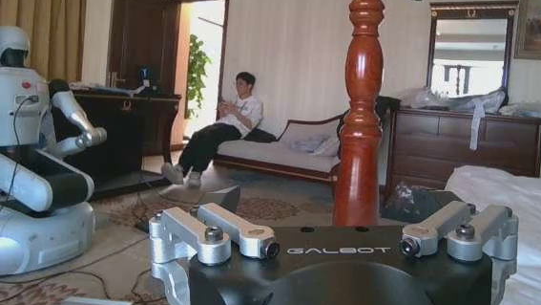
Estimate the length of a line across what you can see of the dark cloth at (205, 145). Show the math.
Real size ~ 59.2 cm
Edge pixels: (182, 166), (228, 125)
Size in the image = sqrt((228 - 182)**2 + (166 - 125)**2) = 62 px
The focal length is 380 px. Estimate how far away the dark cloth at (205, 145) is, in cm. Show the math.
Distance = focal length * real size / size in the image = 380 * 59.2 / 62 = 362.8 cm
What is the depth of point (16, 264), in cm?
161.0
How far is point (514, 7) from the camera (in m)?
3.331
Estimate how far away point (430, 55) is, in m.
3.565
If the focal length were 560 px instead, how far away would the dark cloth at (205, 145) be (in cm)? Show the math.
Distance = focal length * real size / size in the image = 560 * 59.2 / 62 = 534.7 cm
